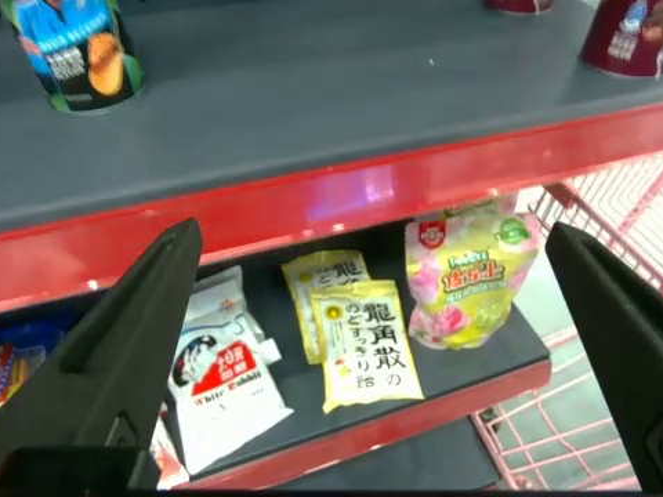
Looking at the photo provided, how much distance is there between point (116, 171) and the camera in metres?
0.262

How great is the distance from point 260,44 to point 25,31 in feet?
0.552

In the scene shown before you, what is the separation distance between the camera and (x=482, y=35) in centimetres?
39.4

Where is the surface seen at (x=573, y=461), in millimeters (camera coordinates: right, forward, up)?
(537, 981, -472)

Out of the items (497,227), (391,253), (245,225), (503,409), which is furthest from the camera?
(503,409)

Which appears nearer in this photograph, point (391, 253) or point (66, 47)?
point (66, 47)

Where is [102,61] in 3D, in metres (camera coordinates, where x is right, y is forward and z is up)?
(-0.143, 0.291, 0.117)

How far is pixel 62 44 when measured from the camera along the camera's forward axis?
27.8 centimetres

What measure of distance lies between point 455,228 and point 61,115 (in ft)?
1.373

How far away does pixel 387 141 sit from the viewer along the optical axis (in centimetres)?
27.4

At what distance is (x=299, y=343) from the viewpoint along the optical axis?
25.62 inches

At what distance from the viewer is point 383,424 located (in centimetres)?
58.7

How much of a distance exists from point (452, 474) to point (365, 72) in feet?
2.739

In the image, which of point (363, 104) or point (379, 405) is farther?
point (379, 405)

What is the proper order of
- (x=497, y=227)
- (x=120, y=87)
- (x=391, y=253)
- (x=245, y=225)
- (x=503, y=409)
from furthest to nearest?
(x=503, y=409) → (x=391, y=253) → (x=497, y=227) → (x=120, y=87) → (x=245, y=225)

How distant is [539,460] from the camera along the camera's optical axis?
37.84 inches

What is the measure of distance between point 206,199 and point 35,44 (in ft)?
0.487

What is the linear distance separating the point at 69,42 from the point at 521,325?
0.640m

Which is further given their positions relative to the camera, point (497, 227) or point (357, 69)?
point (497, 227)

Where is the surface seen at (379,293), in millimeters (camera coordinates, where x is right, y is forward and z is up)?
(73, 683, -68)

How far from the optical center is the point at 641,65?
32.7cm

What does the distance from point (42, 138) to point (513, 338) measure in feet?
2.009

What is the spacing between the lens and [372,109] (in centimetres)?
30.2
